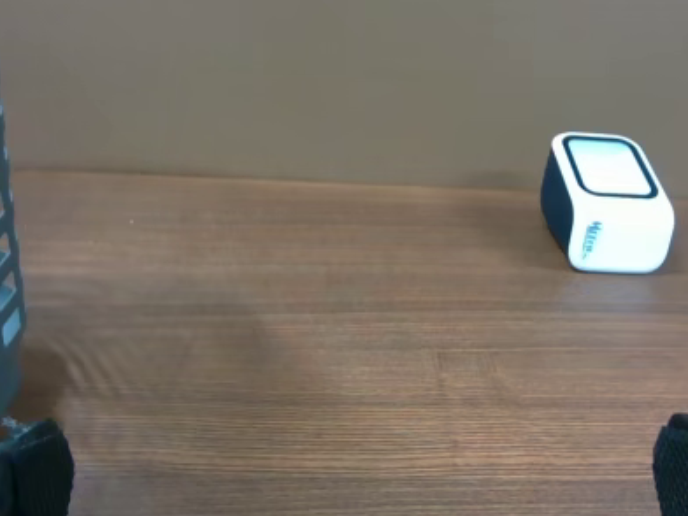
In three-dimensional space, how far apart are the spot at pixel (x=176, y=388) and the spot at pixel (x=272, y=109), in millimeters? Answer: 341 millimetres
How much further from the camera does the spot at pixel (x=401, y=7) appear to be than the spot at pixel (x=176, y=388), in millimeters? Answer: 192 millimetres
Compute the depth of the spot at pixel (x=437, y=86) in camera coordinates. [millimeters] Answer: 585 millimetres
